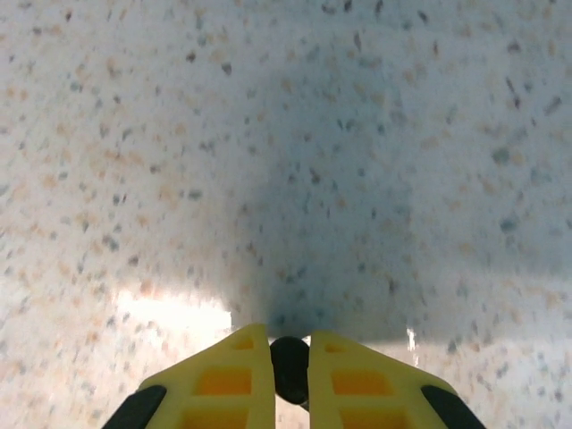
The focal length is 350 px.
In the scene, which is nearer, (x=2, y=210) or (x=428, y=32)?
(x=428, y=32)

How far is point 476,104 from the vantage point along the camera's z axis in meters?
0.077

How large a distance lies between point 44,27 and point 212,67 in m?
0.040

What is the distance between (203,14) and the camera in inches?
3.01

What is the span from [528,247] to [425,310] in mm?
30

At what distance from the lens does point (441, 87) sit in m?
0.077

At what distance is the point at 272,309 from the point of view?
0.097m

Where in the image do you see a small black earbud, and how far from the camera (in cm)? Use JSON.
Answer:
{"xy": [289, 368], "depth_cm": 8.5}

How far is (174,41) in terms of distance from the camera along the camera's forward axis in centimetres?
7.9

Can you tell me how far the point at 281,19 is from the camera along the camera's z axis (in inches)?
2.97

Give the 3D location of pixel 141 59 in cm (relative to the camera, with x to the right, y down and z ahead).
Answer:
(-3.4, -3.7, 8.0)

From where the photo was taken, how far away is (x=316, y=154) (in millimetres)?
83

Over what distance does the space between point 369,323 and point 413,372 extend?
28 millimetres

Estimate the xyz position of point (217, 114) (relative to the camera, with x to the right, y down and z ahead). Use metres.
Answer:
(-0.016, -0.024, 0.083)

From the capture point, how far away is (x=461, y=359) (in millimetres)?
97

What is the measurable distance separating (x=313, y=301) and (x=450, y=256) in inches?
1.47
